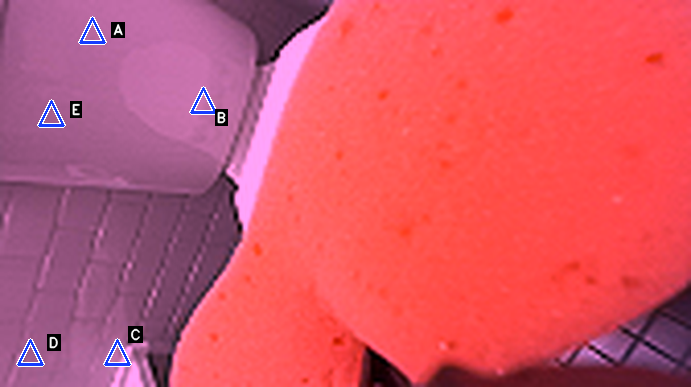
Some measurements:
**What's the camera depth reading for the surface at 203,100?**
About 61.4 centimetres.

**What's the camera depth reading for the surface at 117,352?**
About 93.8 centimetres.

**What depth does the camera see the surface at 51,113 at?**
About 49.5 centimetres.

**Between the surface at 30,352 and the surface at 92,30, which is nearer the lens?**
The surface at 92,30.

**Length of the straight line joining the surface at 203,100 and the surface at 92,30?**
About 17.7 centimetres.

